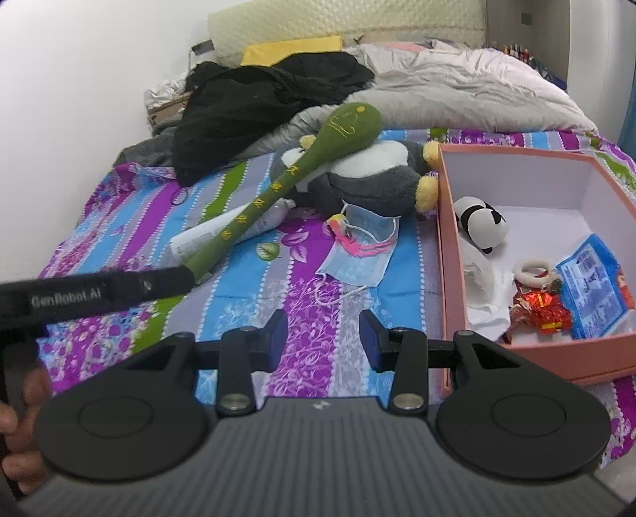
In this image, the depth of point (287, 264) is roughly 45.6 cm.
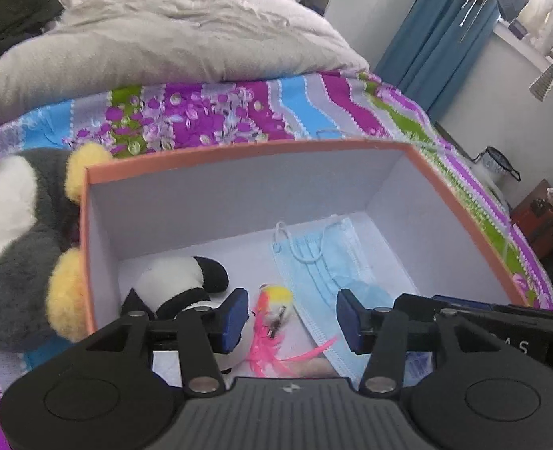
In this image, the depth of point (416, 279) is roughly 31.8 cm.
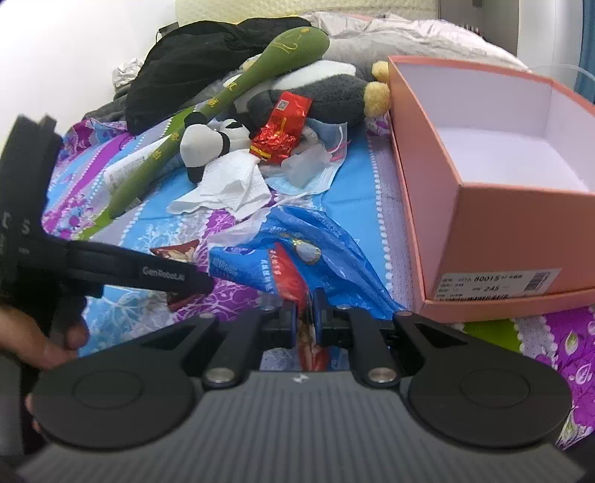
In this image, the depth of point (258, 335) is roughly 8.1 cm.
